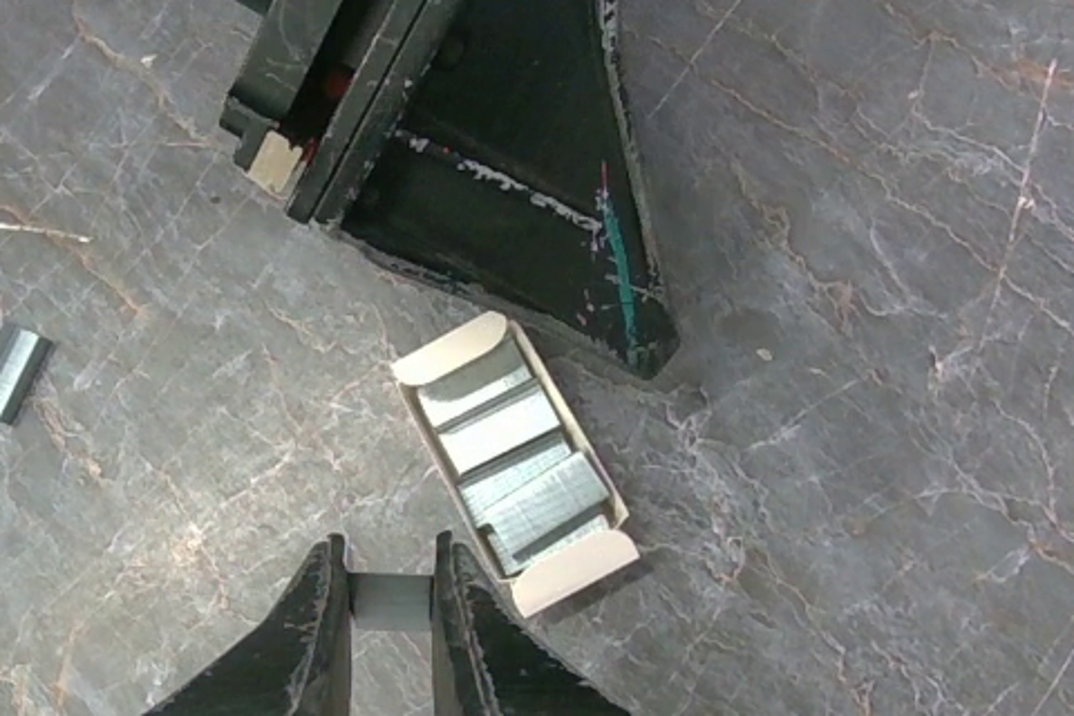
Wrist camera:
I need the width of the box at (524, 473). 33 mm.
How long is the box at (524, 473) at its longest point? 66 mm.
